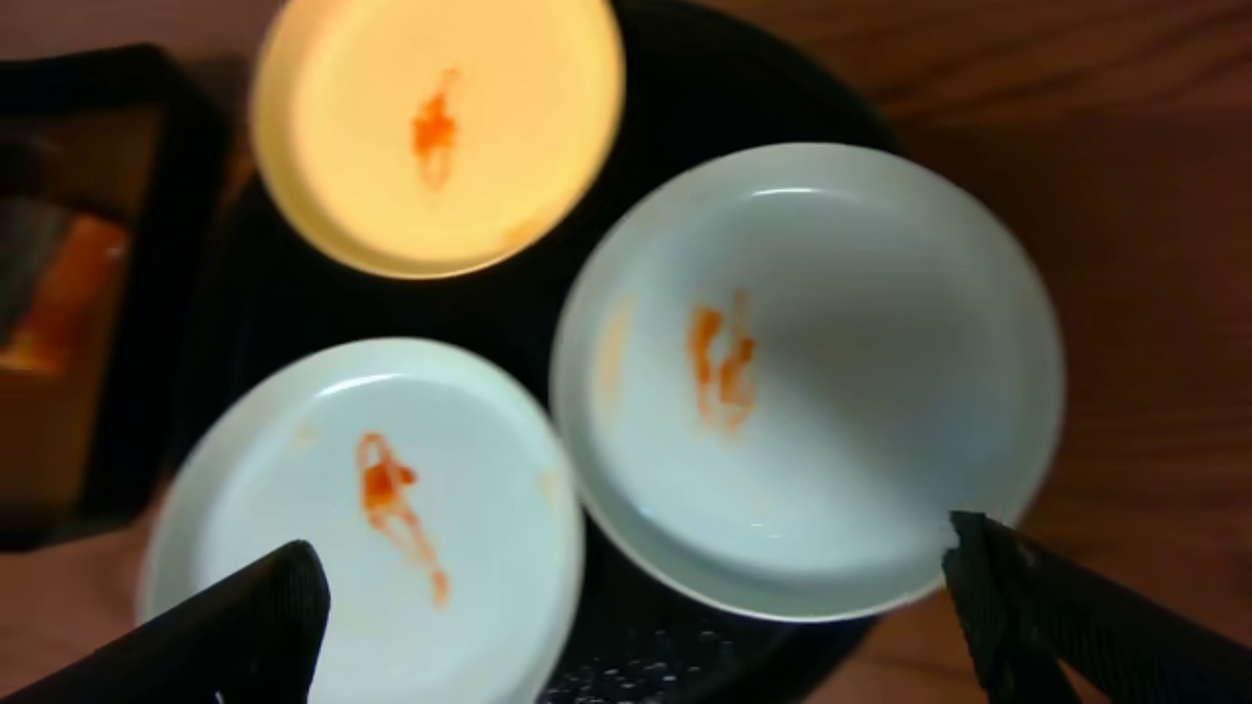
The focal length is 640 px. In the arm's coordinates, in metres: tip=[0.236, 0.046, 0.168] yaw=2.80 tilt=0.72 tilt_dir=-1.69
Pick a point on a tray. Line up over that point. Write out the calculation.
Tray: pixel (728, 94)
Going straight down, the gripper lands at: (700, 549)
Offset right in the image ≈ 0.020 m
Offset up in the image ≈ 0.204 m
Image right, in the arm's axes = (cos(yaw), sin(yaw)) = (cos(2.80), sin(2.80)) = (-0.942, 0.335)
Image up, in the arm's axes = (-sin(yaw), cos(yaw)) = (-0.335, -0.942)
Move = offset right × image right + offset up × image up = 0.020 × (-0.942, 0.335) + 0.204 × (-0.335, -0.942) = (-0.087, -0.185) m
Target = tip + move = (0.236, 0.046) + (-0.087, -0.185) = (0.149, -0.139) m
Distance to move = √((-0.087)² + (-0.185)²) = 0.204 m
Lined up before the move (within 0.02 m)? 0.204 ≥ 0.02, so no
